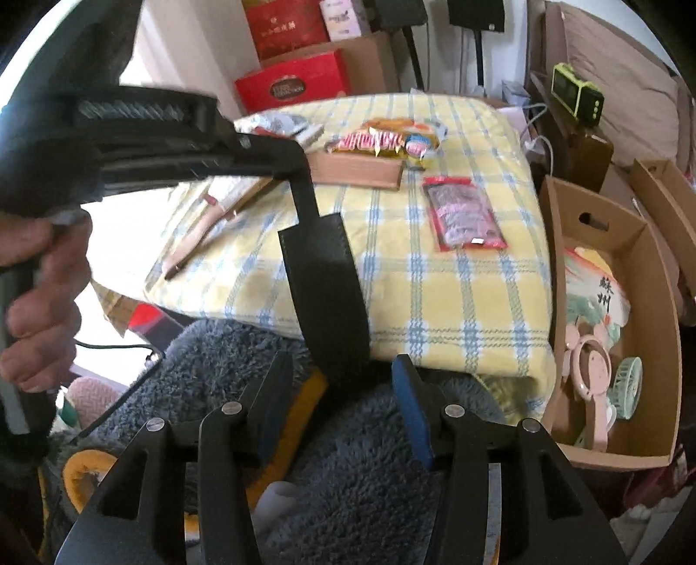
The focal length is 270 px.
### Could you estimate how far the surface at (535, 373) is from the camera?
Maybe 108 millimeters.

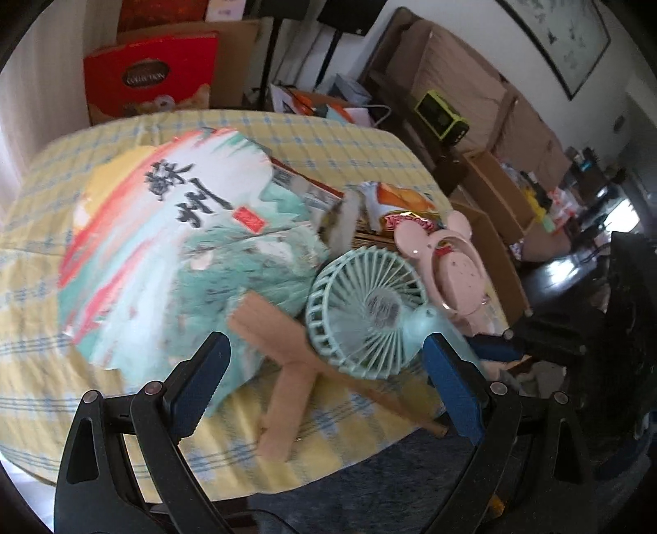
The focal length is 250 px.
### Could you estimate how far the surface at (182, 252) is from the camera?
Maybe 136 millimeters.

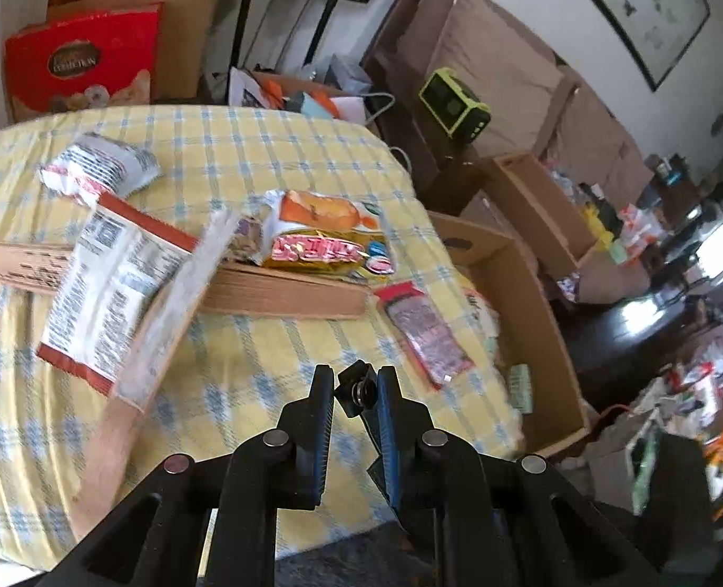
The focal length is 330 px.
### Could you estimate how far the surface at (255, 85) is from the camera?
Maybe 583 millimeters.

